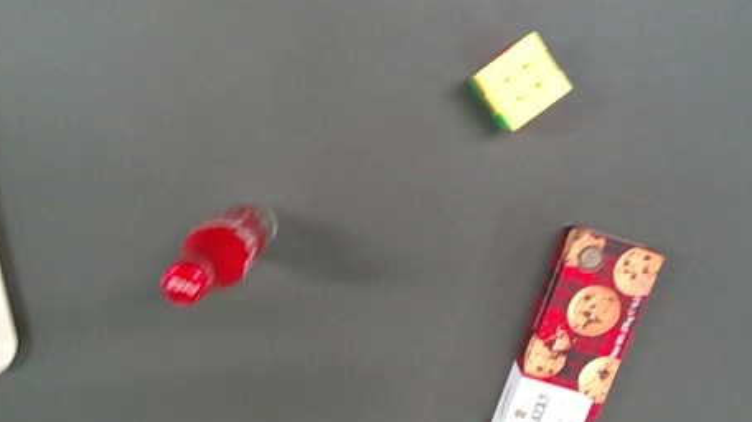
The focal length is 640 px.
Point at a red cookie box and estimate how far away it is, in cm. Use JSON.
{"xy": [602, 277], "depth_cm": 56.9}
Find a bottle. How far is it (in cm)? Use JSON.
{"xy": [221, 251], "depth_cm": 46.6}
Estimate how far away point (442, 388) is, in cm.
63.8
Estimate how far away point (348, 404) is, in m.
0.642
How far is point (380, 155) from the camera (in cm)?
58.0
